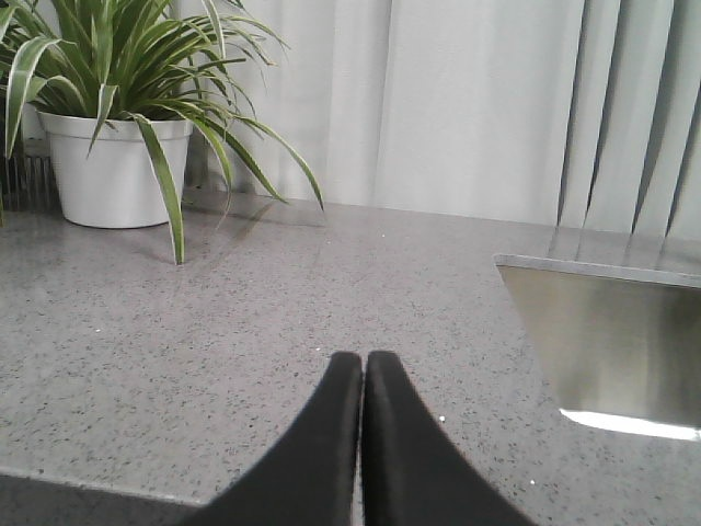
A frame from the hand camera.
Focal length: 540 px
What depth would a depth sensor at the camera report for pixel column 173, row 390? Measure in metres. 0.342
I'd like the distance from the camera to pixel column 238, row 127. Measure in metres. 0.860
How much distance separates the camera from pixel column 610, row 326? Measure in metres. 0.641
